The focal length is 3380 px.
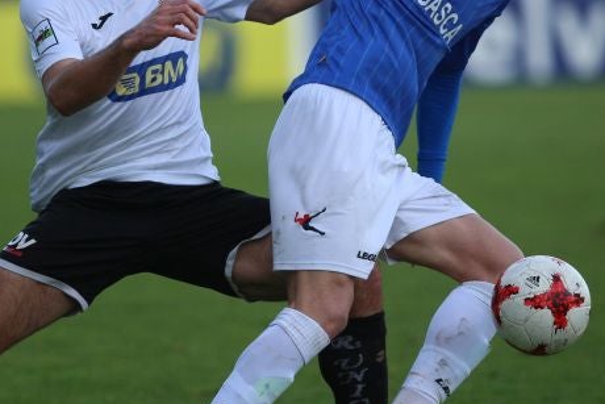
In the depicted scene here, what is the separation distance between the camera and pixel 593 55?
5323cm

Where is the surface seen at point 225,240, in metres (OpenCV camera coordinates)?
(-0.27, 0.13, 11.68)

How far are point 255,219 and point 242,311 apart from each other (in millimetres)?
8631

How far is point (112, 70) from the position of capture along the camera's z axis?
10476 mm

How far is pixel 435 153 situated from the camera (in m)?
12.5

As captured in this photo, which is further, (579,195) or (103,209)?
(579,195)

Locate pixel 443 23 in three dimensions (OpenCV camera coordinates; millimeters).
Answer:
(486, -614, 11615)

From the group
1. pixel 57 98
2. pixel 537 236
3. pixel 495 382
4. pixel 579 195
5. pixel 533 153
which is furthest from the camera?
pixel 533 153

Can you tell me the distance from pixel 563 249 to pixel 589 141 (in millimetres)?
13539

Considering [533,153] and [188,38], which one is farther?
[533,153]

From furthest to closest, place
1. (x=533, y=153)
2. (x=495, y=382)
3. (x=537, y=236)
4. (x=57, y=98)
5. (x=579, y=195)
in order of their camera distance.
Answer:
(x=533, y=153) > (x=579, y=195) > (x=537, y=236) > (x=495, y=382) > (x=57, y=98)

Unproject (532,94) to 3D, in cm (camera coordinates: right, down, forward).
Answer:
(341, -160, 5020)

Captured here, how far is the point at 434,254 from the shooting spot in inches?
456

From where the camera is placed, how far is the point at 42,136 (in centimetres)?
1184

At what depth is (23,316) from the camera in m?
11.2

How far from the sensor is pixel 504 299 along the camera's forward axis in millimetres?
11362

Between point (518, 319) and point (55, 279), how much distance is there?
155cm

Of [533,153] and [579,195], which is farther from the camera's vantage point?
[533,153]

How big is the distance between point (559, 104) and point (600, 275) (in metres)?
24.7

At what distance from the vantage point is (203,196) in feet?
38.7

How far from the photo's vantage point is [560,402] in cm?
1493

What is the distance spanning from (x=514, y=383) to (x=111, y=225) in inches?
190

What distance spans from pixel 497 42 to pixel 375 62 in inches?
1636
